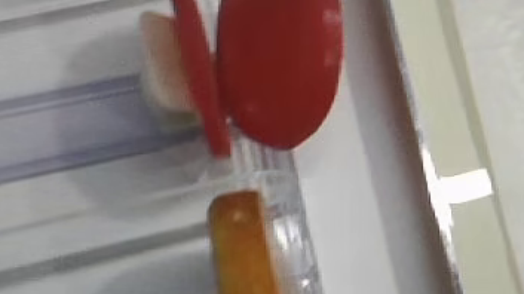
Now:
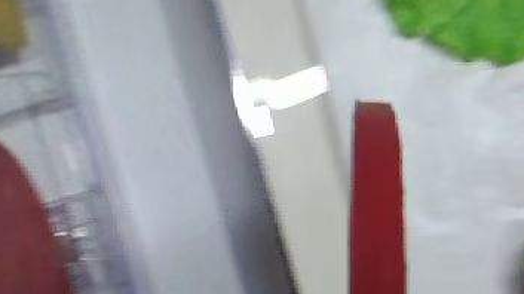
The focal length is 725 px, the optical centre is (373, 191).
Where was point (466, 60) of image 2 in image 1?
out of view
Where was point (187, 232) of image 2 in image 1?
hidden
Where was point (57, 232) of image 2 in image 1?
hidden
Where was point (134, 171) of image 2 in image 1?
hidden
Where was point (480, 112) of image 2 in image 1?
out of view
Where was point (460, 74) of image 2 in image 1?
out of view
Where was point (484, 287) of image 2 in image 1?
out of view
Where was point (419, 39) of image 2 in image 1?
out of view
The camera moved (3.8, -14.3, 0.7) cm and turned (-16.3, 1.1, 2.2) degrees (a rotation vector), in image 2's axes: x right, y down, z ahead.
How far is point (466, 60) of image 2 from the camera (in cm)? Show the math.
Match in image 1: out of view, so can't triangulate
Depth ≈ 29.5 cm
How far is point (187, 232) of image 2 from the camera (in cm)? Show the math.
Match in image 1: hidden, so can't triangulate
Depth ≈ 28.8 cm
